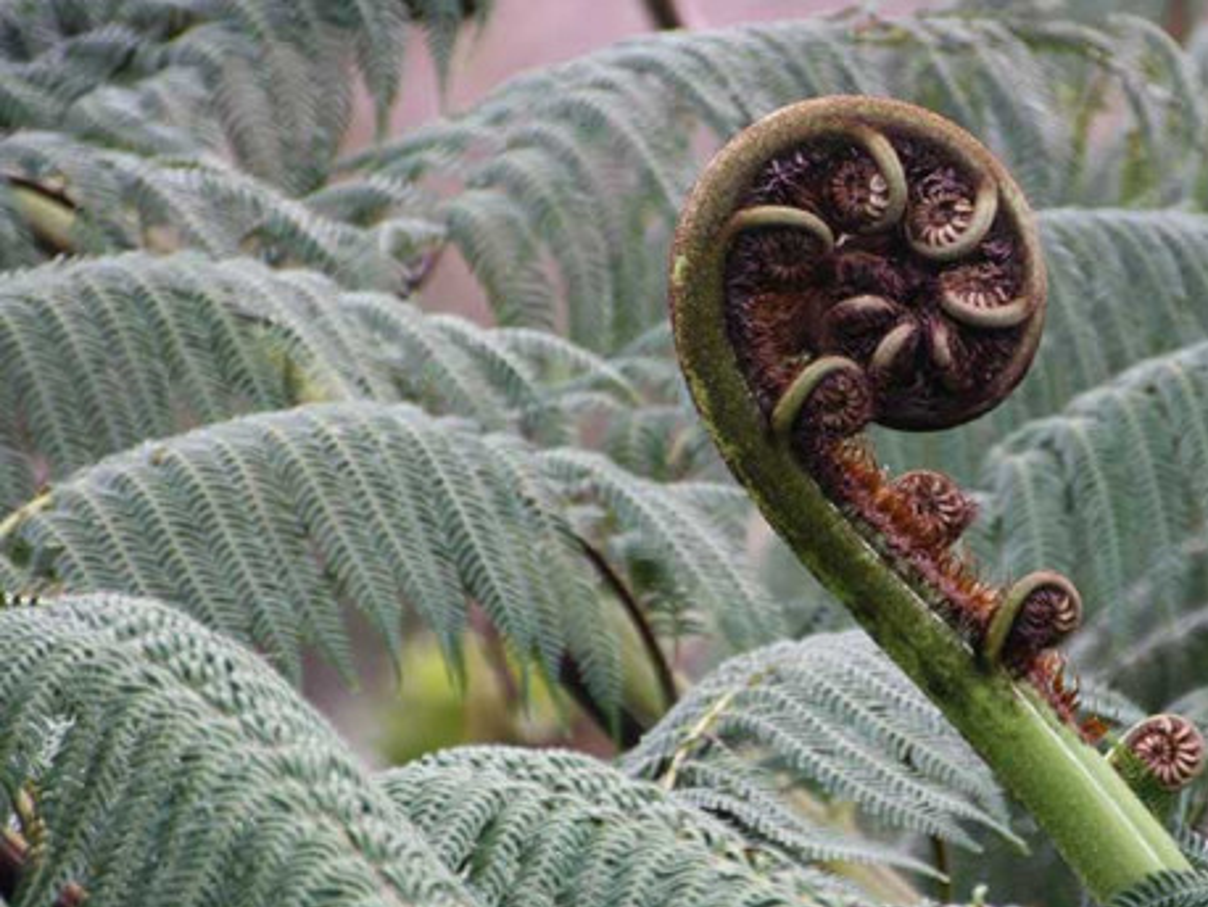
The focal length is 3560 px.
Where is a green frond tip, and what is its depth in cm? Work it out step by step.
Location: (853, 557)
Opposite edges: (710, 170), (1098, 889)
Size in the image = sqrt((1098 - 710)**2 + (889 - 170)**2) = 817 px
Real size ~ 20.2 cm
Distance = focal length * real size / size in the image = 3560 * 20.2 / 817 = 88.0 cm
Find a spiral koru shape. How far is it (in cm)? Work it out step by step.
Location: (874, 336)
Opposite edges: (789, 109), (1069, 721)
Size in the image = sqrt((1069 - 789)**2 + (721 - 109)**2) = 673 px
Real size ~ 16.8 cm
Distance = focal length * real size / size in the image = 3560 * 16.8 / 673 = 88.9 cm
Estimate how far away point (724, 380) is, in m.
0.881
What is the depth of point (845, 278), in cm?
90.1
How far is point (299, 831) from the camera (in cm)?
80.5
